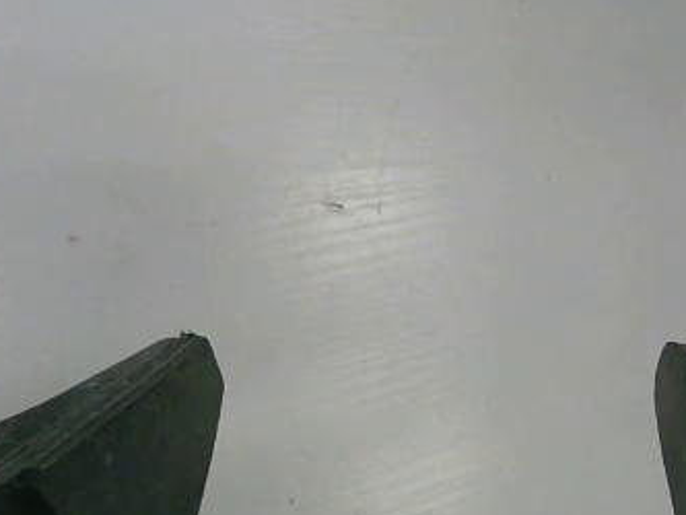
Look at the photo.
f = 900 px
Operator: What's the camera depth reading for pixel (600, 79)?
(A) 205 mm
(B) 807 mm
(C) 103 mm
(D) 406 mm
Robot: D
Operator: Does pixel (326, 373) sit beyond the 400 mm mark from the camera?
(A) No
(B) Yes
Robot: A
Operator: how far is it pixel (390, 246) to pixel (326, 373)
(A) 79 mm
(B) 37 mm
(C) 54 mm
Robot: C
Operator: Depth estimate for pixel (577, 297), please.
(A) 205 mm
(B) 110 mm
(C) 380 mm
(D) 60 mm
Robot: C
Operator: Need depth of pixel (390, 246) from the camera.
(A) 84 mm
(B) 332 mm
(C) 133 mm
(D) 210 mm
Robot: B
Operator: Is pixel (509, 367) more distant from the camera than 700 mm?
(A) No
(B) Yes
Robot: A
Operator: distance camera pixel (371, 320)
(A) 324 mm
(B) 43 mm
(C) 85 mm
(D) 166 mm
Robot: A
